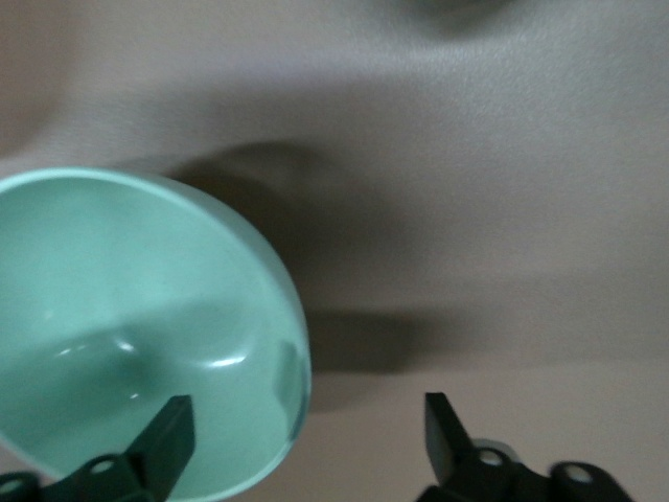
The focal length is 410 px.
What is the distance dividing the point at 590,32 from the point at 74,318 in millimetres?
238

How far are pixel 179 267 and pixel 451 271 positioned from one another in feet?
0.394

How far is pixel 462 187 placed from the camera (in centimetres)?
16.1

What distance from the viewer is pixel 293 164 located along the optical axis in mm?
165

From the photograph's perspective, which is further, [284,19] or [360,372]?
[360,372]

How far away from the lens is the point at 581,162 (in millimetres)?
154

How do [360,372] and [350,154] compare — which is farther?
[360,372]

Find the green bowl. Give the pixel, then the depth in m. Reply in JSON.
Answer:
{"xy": [116, 314], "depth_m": 0.190}

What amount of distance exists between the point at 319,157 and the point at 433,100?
49 millimetres

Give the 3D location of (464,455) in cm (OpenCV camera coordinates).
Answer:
(3.5, 5.6, 11.1)

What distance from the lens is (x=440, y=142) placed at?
0.513 ft

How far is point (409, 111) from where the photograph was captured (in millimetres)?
153

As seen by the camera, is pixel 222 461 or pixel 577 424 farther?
pixel 577 424

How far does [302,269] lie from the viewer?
0.594ft

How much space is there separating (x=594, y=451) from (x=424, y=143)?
0.175 meters

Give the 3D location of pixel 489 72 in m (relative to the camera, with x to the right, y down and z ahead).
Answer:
(0.056, -0.065, 0.146)

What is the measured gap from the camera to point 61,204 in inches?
6.25

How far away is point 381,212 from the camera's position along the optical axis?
16.9 centimetres
